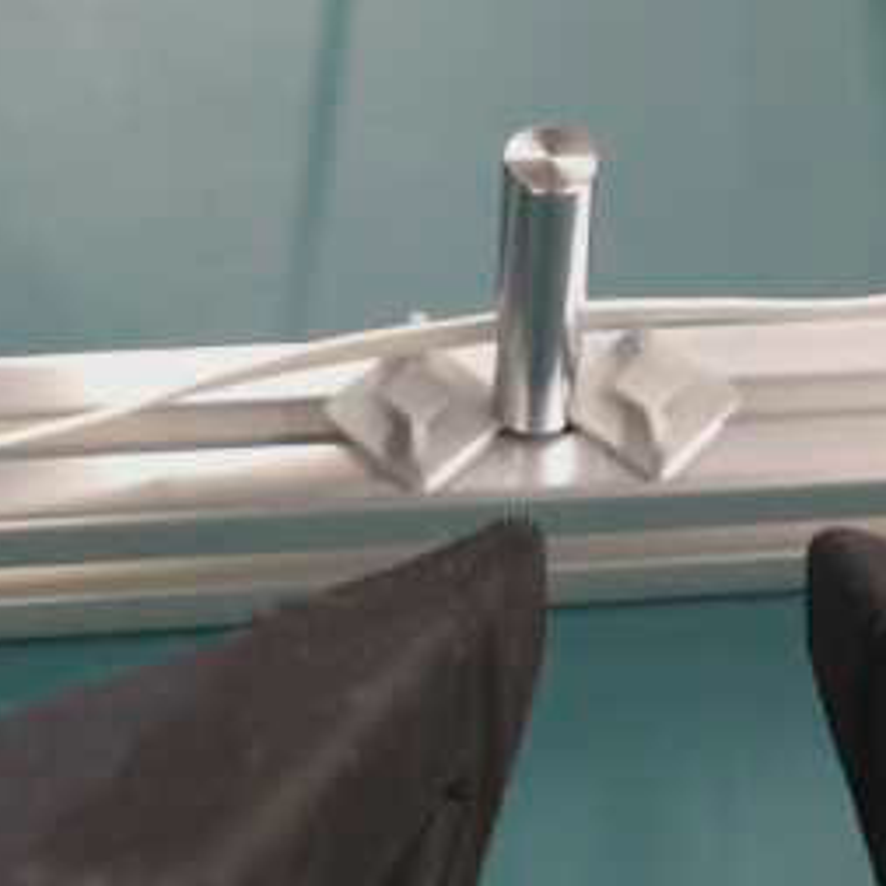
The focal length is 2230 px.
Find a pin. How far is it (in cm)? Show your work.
Pixel: (541, 281)
Edge pixels: (500, 279), (587, 286)
Size in the image = √((587 - 500)² + (286 - 279)²) = 87 px
True size ≈ 1.2 cm
Depth = focal length · true size / size in the image = 2230 · 1.2 / 87 = 30.8 cm
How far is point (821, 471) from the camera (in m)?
0.324
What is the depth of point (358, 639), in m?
0.112
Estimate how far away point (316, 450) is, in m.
0.320
